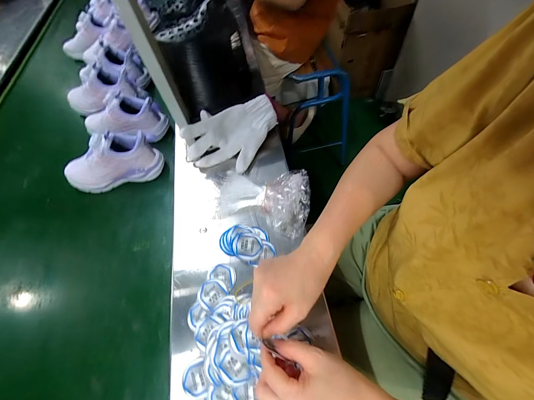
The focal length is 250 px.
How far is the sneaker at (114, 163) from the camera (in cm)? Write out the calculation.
Opposite edges: (65, 178), (163, 154)
Actual span parallel to the image plane ≈ 21.1 cm
Span in pixels = √((163 - 65)² + (178 - 154)²) = 101 px
Distance from the camera = focal length · actual span / span in pixels = 250 · 21.1 / 101 = 52.2 cm
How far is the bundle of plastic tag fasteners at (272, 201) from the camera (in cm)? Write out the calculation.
Opposite edges: (217, 206), (309, 206)
Actual span parallel to the image plane ≈ 17.0 cm
Span in pixels = 309 - 217 = 92 px
Distance from the camera = focal length · actual span / span in pixels = 250 · 17.0 / 92 = 46.2 cm
